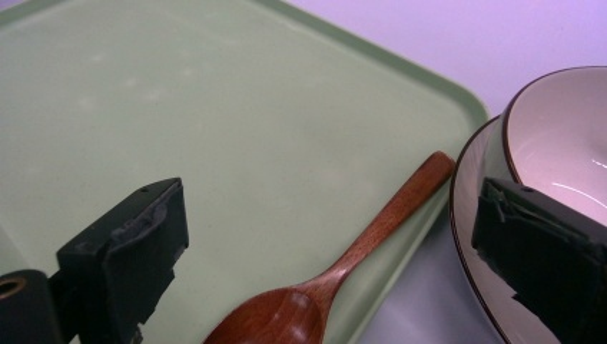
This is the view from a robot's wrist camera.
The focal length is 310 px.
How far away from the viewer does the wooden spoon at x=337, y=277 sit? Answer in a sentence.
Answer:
Its depth is about 15.2 centimeters.
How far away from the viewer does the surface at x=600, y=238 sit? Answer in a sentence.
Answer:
Its depth is about 6.2 centimeters.
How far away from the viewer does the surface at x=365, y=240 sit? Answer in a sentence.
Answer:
Its depth is about 16.0 centimeters.
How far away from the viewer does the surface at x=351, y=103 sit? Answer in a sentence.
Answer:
Its depth is about 22.2 centimeters.
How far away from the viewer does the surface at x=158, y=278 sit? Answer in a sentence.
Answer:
Its depth is about 7.5 centimeters.
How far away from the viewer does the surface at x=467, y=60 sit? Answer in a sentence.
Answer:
Its depth is about 25.6 centimeters.
